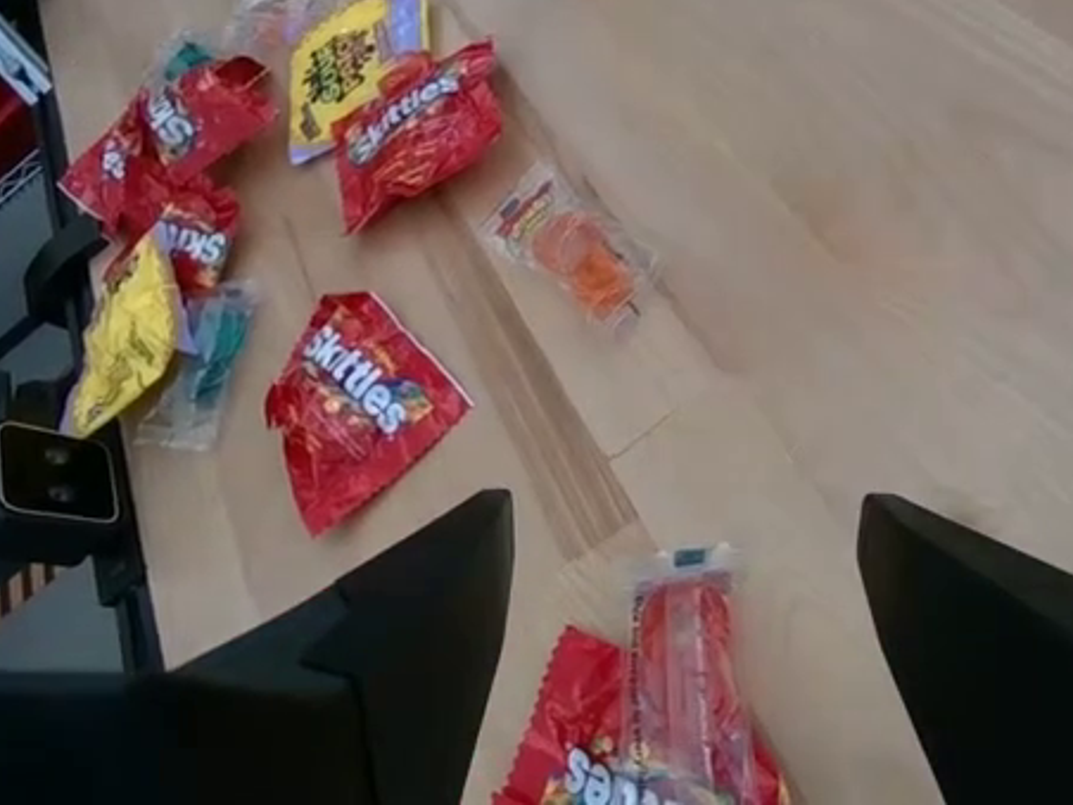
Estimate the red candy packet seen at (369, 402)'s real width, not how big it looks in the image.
Approx. 6.3 cm.
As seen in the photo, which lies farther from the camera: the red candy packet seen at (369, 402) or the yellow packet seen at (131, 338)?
The yellow packet.
